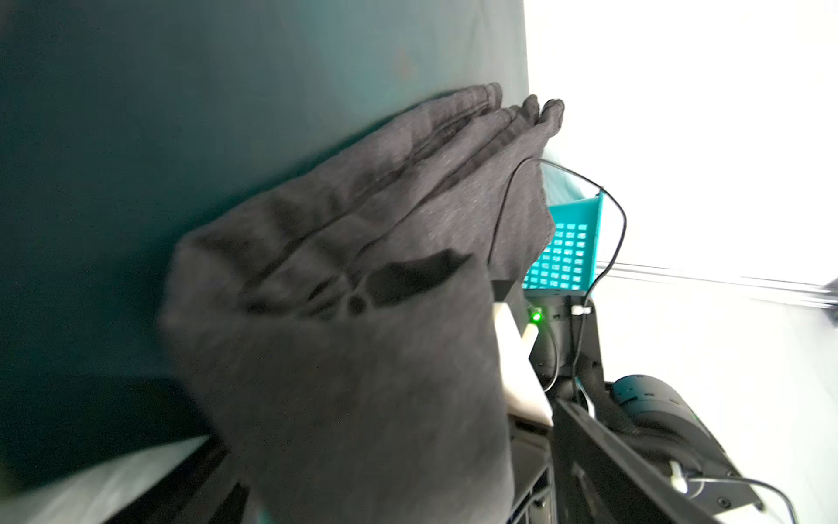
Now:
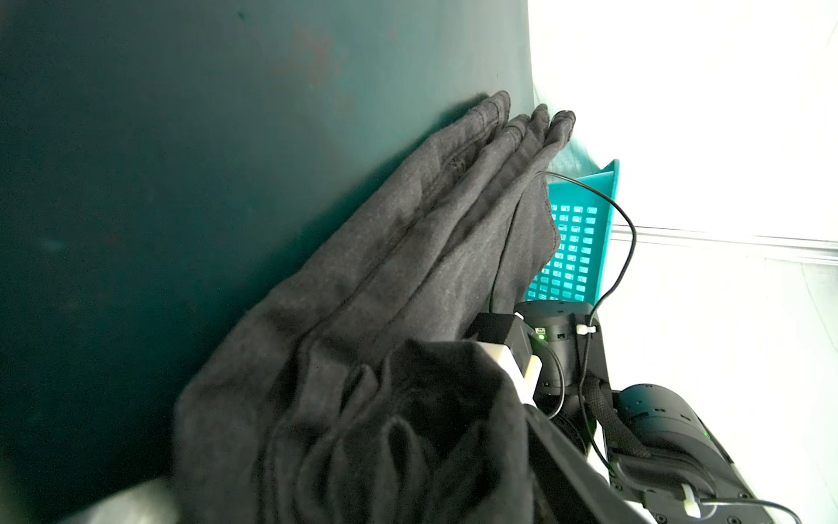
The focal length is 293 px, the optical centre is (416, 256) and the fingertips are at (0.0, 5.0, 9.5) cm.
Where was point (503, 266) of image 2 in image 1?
[497, 242]
